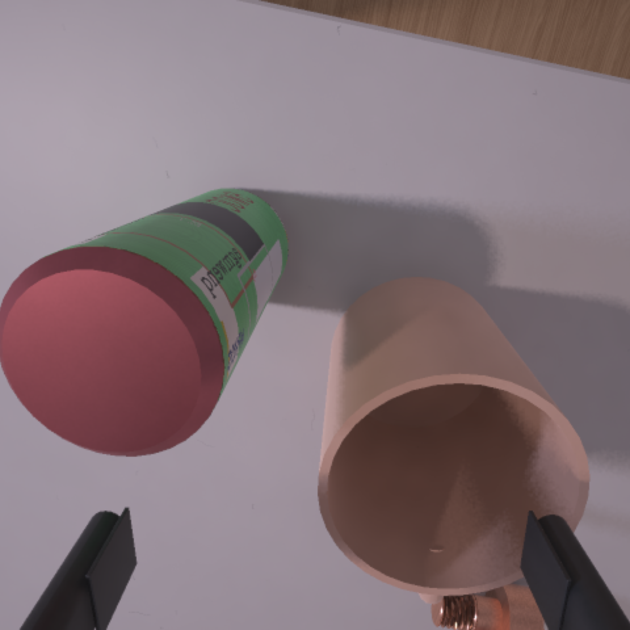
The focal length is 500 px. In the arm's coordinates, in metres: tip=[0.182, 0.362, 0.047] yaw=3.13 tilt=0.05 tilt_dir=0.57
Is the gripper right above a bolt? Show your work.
Bolt: pixel (490, 610)
Going straight down, the gripper lands at: (338, 359)
Gap right in the picture ≈ 0.086 m
Gap up in the picture ≈ -0.140 m
Picture right, in the arm's axes = (cos(yaw), sin(yaw)) = (cos(3.13), sin(3.13)) = (-1.000, 0.012)
Picture up, in the arm's axes = (-sin(yaw), cos(yaw)) = (-0.012, -1.000)
Move = gap right × picture right + gap up × picture up = 0.086 × (-1.000, 0.012) + (-0.140) × (-0.012, -1.000) = (-0.084, 0.141) m
Target = tip + move = (0.182, 0.362) + (-0.084, 0.141) = (0.098, 0.503) m
Length of the move = √((-0.084)² + 0.141²) = 0.164 m
Lined up (within 0.02 m)? 0.164 ≥ 0.02, so no
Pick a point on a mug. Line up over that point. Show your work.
Mug: pixel (439, 446)
Going straight down, the gripper lands at: (338, 359)
Gap right in the picture ≈ 0.049 m
Gap up in the picture ≈ -0.035 m
Picture right, in the arm's axes = (cos(yaw), sin(yaw)) = (cos(3.13), sin(3.13)) = (-1.000, 0.012)
Picture up, in the arm's axes = (-sin(yaw), cos(yaw)) = (-0.012, -1.000)
Move = gap right × picture right + gap up × picture up = 0.049 × (-1.000, 0.012) + (-0.035) × (-0.012, -1.000) = (-0.049, 0.036) m
Target = tip + move = (0.182, 0.362) + (-0.049, 0.036) = (0.133, 0.398) m
Length of the move = √((-0.049)² + 0.036²) = 0.061 m
Lined up already (within 0.02 m)? 0.061 ≥ 0.02, so no
